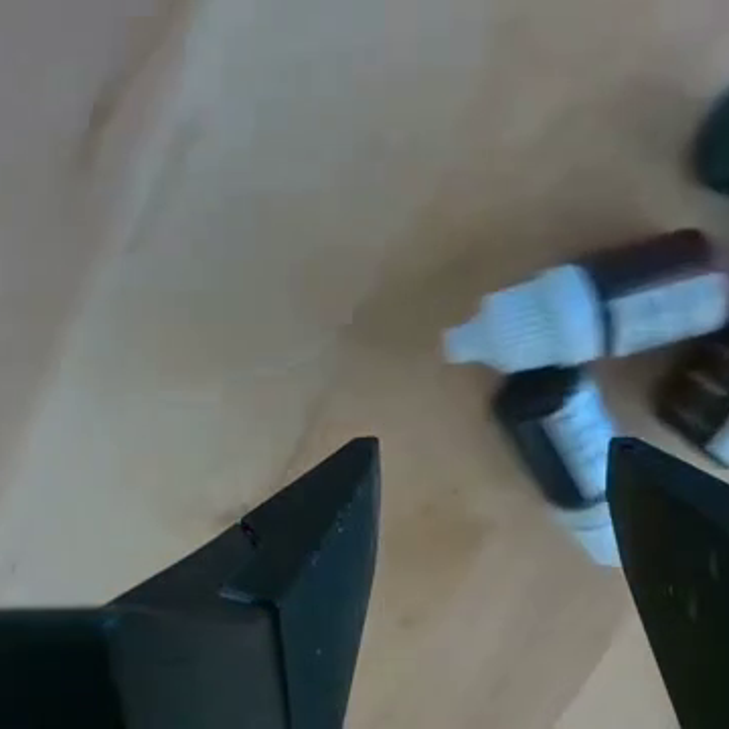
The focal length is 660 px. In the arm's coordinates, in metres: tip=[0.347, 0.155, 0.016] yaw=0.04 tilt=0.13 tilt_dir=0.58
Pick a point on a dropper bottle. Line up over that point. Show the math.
Dropper bottle: at (725, 397)
Spot straight below the gripper: (495, 442)
Offset right in the picture ~ 0.042 m
Offset up in the picture ~ 0.008 m
Picture right, in the arm's axes = (cos(yaw), sin(yaw)) = (cos(0.04), sin(0.04)) = (0.999, 0.040)
Picture up, in the arm's axes = (-sin(yaw), cos(yaw)) = (-0.040, 0.999)
Move = offset right * picture right + offset up * picture up = 0.042 * (0.999, 0.040) + 0.008 * (-0.040, 0.999) = (0.042, 0.010) m
Target = tip + move = (0.347, 0.155) + (0.042, 0.010) = (0.389, 0.165) m
Distance to move = sqrt(0.042**2 + 0.010**2) = 0.043 m
Lined up before the move (within 0.02 m)? 0.043 >= 0.02, so no
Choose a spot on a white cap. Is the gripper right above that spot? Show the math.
White cap: at (533, 331)
Spot straight below the gripper: (495, 442)
Offset right in the picture ~ 0.005 m
Offset up in the picture ~ 0.022 m
Picture right, in the arm's axes = (cos(yaw), sin(yaw)) = (cos(0.04), sin(0.04)) = (0.999, 0.040)
Picture up, in the arm's axes = (-sin(yaw), cos(yaw)) = (-0.040, 0.999)
Move = offset right * picture right + offset up * picture up = 0.005 * (0.999, 0.040) + 0.022 * (-0.040, 0.999) = (0.004, 0.022) m
Target = tip + move = (0.347, 0.155) + (0.004, 0.022) = (0.351, 0.177) m
Distance to move = sqrt(0.004**2 + 0.022**2) = 0.022 m
Lined up (within 0.02 m)? 0.022 >= 0.02, so no
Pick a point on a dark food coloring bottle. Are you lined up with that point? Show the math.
Dark food coloring bottle: at (640, 296)
Spot straight below the gripper: (495, 442)
Offset right in the picture ~ 0.023 m
Offset up in the picture ~ 0.028 m
Picture right, in the arm's axes = (cos(yaw), sin(yaw)) = (cos(0.04), sin(0.04)) = (0.999, 0.040)
Picture up, in the arm's axes = (-sin(yaw), cos(yaw)) = (-0.040, 0.999)
Move = offset right * picture right + offset up * picture up = 0.023 * (0.999, 0.040) + 0.028 * (-0.040, 0.999) = (0.022, 0.029) m
Target = tip + move = (0.347, 0.155) + (0.022, 0.029) = (0.369, 0.184) m
Distance to move = sqrt(0.022**2 + 0.029**2) = 0.036 m
Lined up (within 0.02 m)? 0.036 >= 0.02, so no
